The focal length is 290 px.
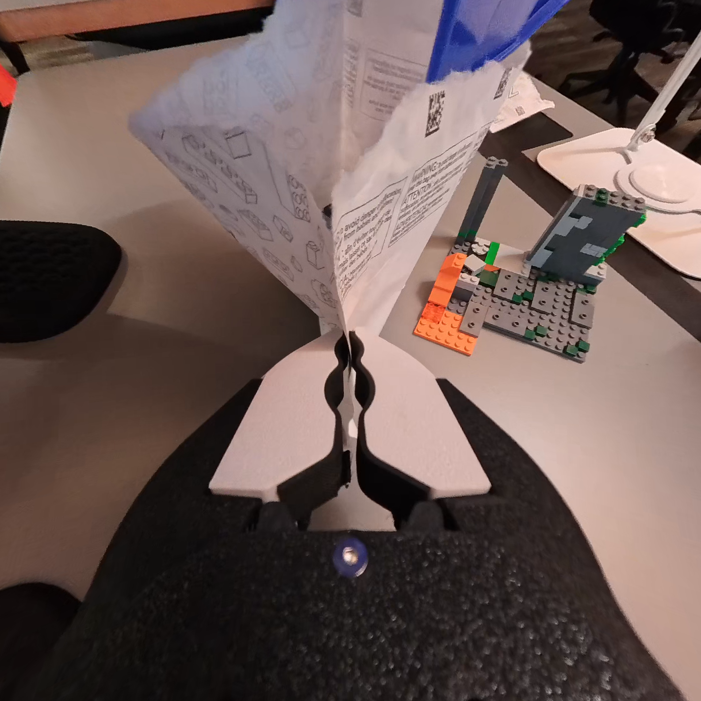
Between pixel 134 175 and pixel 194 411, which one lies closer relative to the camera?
pixel 194 411

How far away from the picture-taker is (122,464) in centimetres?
19.8

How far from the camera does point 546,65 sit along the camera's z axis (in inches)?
83.97

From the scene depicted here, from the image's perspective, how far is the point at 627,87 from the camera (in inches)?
63.51

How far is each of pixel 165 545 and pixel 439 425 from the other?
65mm

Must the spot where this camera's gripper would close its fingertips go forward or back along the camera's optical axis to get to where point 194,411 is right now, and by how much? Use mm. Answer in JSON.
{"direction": "forward", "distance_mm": 71}

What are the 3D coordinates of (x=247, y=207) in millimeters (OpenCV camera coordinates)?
(-33, -46, 95)

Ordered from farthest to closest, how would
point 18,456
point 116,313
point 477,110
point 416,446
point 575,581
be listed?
point 116,313
point 18,456
point 477,110
point 416,446
point 575,581

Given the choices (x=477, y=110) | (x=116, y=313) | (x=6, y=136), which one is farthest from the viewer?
(x=6, y=136)

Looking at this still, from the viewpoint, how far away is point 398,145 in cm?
8.1

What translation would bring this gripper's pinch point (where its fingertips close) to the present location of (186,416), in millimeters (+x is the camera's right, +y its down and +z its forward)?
(-119, 56, 70)

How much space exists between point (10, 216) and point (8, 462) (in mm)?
285

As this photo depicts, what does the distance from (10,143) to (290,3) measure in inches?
21.24

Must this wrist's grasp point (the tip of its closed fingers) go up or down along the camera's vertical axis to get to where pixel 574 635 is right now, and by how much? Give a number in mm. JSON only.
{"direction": "down", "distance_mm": 49}

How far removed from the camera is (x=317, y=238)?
0.283ft

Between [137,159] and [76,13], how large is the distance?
1.149ft

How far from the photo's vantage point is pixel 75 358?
0.236 metres

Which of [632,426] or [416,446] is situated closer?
[416,446]

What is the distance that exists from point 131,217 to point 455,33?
14.35 inches

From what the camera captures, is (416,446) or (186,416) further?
(186,416)

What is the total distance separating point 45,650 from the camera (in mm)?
142

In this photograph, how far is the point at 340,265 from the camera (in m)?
0.093

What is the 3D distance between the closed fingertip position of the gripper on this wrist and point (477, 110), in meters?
0.094

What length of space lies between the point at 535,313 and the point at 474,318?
53 millimetres

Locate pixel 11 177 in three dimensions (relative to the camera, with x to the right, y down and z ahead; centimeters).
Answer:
(-40.6, -20.7, 35.2)

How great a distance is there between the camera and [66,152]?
375 millimetres

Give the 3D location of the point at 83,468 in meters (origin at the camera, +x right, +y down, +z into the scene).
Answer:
(-0.179, 0.079, 0.197)
